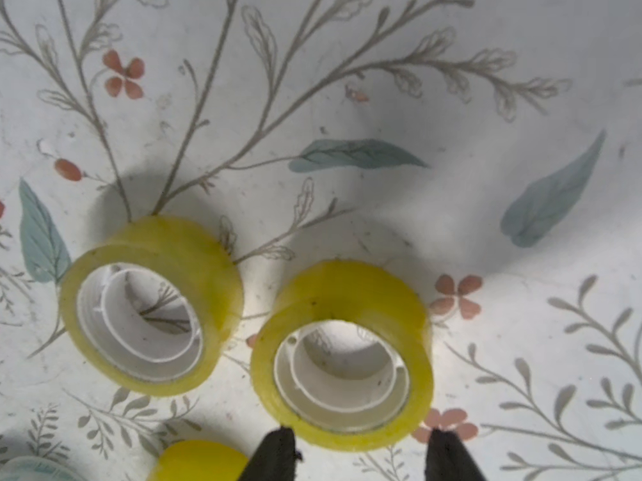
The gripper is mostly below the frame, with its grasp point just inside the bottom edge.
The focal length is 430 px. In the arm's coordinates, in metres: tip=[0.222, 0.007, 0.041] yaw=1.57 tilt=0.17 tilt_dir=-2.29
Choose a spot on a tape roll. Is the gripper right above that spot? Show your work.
Tape roll: at (342, 377)
Spot straight below the gripper: (380, 367)
Gap right in the picture: about -0.012 m
Gap up in the picture: about -0.012 m
Picture right, in the arm's axes = (cos(yaw), sin(yaw)) = (cos(1.57), sin(1.57)) = (0.001, 1.000)
Picture up, in the arm's axes = (-sin(yaw), cos(yaw)) = (-1.000, 0.001)
Move = gap right * picture right + gap up * picture up = -0.012 * (0.001, 1.000) + (-0.012) * (-1.000, 0.001) = (0.012, -0.012) m
Goal = tip + move = (0.222, 0.007) + (0.012, -0.012) = (0.234, -0.005) m
Distance to move = sqrt(0.012^2 + (-0.012)^2) = 0.017 m
Lined up (within 0.02 m)? 0.017 < 0.02, so yes
